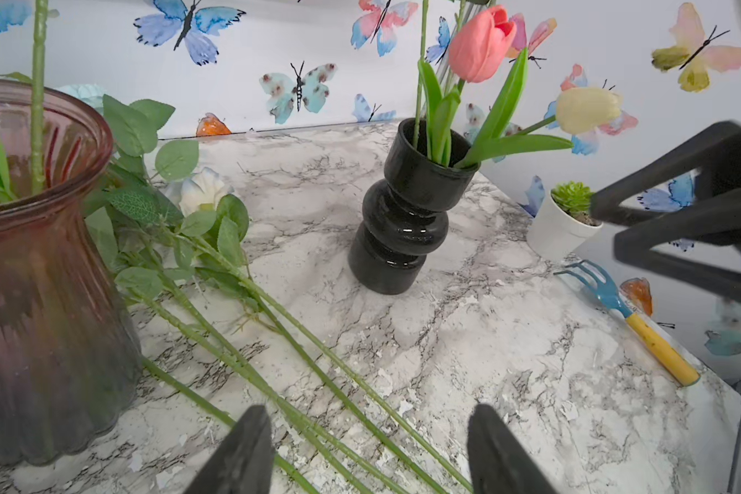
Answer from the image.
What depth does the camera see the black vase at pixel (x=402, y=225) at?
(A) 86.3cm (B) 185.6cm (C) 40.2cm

C

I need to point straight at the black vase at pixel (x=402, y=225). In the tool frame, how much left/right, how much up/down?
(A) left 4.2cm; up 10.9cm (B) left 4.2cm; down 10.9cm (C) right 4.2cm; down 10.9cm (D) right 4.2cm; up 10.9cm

C

